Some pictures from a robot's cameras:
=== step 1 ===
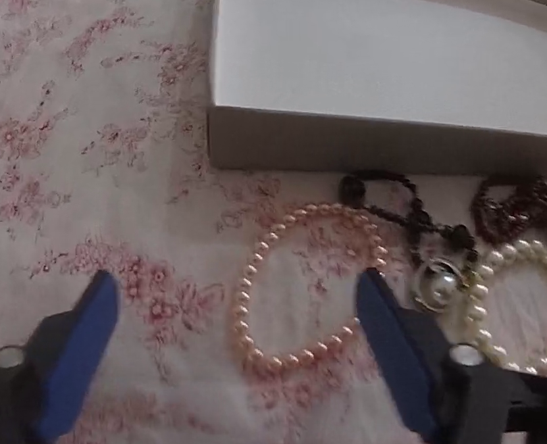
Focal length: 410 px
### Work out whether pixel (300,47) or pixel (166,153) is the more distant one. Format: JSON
{"estimate": "pixel (300,47)"}

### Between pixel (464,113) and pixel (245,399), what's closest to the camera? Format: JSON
{"estimate": "pixel (245,399)"}

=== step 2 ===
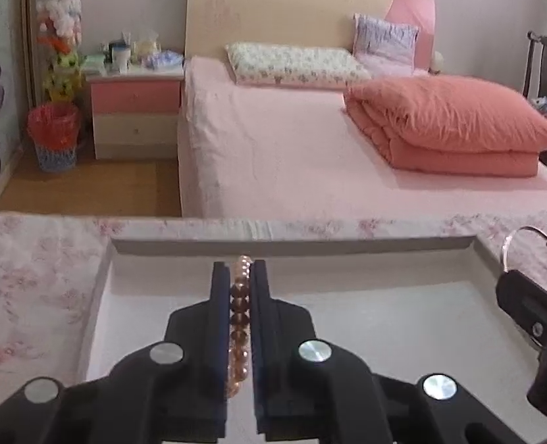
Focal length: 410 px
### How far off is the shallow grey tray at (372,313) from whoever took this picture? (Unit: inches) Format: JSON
{"estimate_in": 12.1}

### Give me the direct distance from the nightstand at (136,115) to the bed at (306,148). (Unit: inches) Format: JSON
{"estimate_in": 38.3}

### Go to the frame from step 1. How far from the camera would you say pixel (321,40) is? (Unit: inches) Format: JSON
{"estimate_in": 8.8}

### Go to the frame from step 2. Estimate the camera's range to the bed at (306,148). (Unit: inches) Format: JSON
{"estimate_in": 50.0}

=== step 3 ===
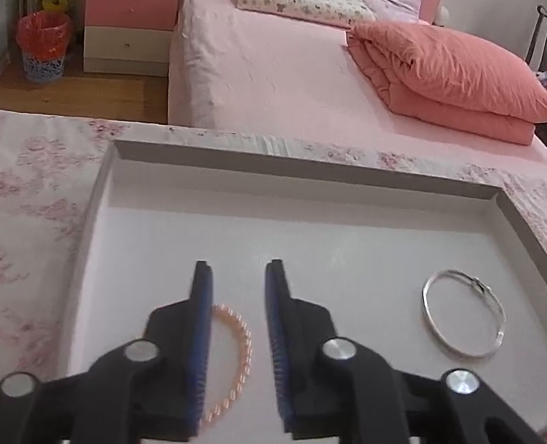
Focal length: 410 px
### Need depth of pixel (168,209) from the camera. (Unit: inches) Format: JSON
{"estimate_in": 9.9}

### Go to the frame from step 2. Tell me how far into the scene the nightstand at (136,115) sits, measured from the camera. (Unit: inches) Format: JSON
{"estimate_in": 71.2}

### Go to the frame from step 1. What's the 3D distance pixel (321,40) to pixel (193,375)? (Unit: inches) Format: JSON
{"estimate_in": 7.7}

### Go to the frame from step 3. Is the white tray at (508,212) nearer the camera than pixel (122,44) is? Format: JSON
{"estimate": true}

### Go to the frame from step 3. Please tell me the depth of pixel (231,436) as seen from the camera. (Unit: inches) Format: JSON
{"estimate_in": 6.5}

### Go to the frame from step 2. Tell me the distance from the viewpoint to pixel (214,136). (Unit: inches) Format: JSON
{"estimate_in": 49.8}

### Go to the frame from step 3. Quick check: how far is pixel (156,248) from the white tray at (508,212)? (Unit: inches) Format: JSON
{"estimate_in": 11.4}

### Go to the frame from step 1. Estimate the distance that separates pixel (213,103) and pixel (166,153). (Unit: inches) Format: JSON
{"estimate_in": 1.7}

